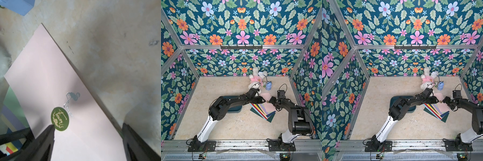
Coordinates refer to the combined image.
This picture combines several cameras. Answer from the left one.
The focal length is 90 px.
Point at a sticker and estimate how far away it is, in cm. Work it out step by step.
Position in the image: (60, 119)
Edges: (60, 107), (60, 131)
Span in the image = 131 - 107 = 24 px
True span ≈ 3.5 cm
Depth = focal length * true span / span in the image = 90 * 3.5 / 24 = 13.1 cm
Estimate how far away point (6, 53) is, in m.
0.165
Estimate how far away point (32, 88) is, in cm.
15.1
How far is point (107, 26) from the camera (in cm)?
9.4
